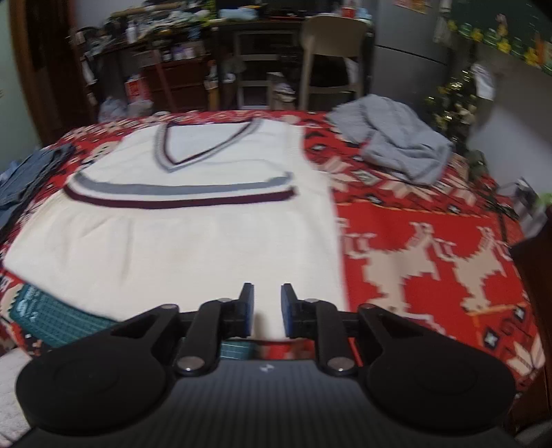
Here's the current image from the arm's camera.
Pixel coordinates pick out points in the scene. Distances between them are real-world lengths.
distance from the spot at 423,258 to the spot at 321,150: 22.9 cm
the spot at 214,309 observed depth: 8.7 cm
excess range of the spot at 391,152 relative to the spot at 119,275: 14.0 cm
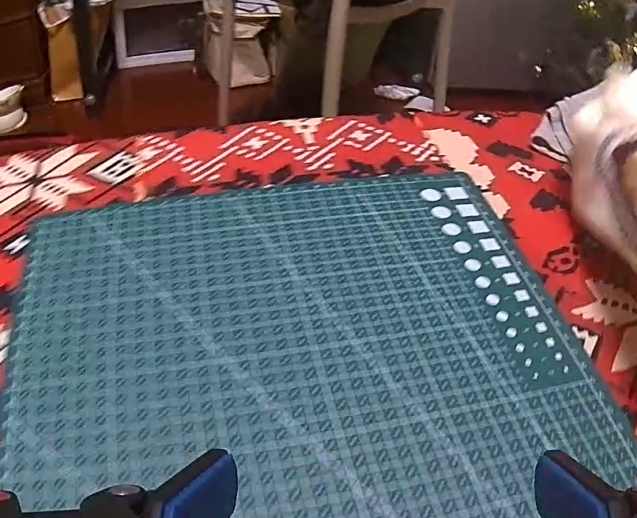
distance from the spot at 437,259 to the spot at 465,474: 14.1 cm
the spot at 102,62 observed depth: 156.3 cm
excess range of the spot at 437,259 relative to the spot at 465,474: 10.6 cm
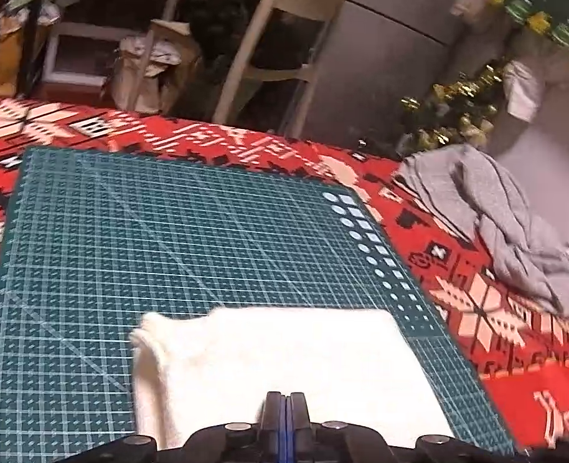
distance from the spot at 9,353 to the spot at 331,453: 15.7 cm
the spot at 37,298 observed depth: 20.7 cm
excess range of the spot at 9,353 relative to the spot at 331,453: 8.1 cm
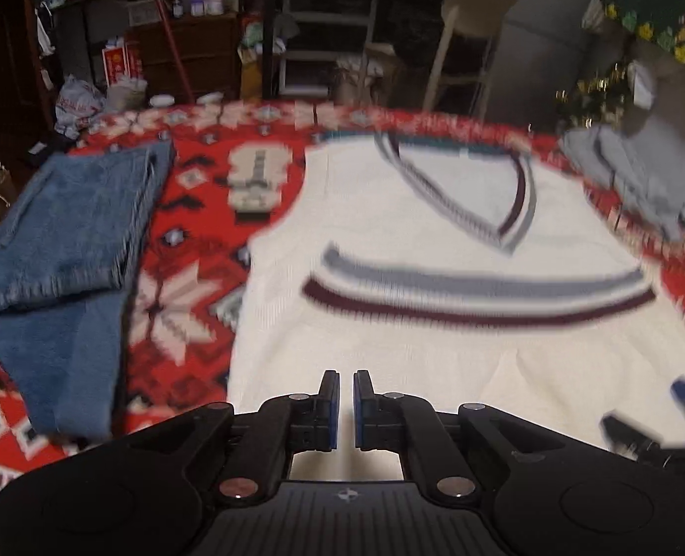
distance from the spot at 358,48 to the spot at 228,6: 66.1 cm
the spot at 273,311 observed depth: 22.8 cm
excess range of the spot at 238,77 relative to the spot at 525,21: 30.1 cm
